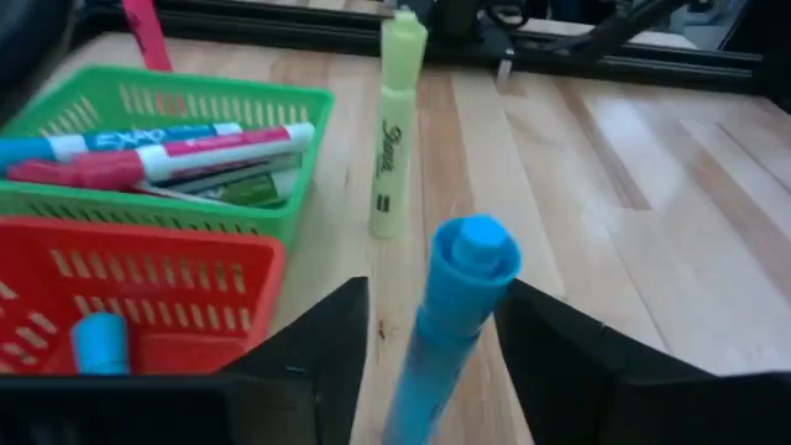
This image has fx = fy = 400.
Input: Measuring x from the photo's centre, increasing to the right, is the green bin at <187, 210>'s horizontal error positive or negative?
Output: negative
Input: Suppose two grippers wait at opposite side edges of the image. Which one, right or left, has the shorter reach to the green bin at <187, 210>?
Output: left
